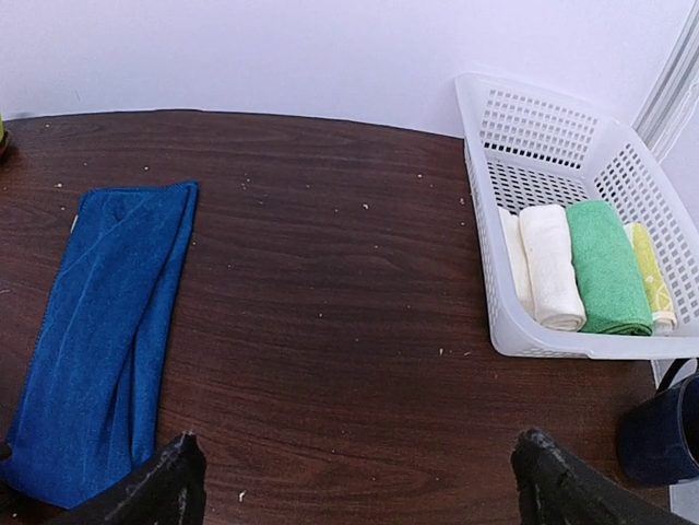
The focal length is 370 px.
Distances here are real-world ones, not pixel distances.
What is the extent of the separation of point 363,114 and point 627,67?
14.75 inches

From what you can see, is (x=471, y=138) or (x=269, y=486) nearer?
(x=269, y=486)

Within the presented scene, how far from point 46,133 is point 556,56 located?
2.566ft

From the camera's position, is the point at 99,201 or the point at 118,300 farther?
the point at 99,201

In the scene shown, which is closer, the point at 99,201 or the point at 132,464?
the point at 132,464

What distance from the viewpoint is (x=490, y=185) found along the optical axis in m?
0.273

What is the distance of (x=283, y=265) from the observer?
34.0 centimetres

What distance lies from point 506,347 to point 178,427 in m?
0.266

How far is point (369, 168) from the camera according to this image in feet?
1.408

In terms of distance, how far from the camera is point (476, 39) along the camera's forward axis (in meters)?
0.374

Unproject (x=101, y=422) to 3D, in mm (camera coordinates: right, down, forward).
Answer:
(-203, 129, 228)

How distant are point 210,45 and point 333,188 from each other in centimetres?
26.6

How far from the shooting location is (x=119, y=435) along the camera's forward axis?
22.7 centimetres

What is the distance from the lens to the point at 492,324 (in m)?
0.298

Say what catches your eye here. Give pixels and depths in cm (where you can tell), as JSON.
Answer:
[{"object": "white rolled towel", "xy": [552, 273], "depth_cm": 29.2}, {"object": "navy cup", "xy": [661, 432]}]

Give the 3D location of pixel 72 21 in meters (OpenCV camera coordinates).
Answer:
(-0.422, -0.357, 0.359)

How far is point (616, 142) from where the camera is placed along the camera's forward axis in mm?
405

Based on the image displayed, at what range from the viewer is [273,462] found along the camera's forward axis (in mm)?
239
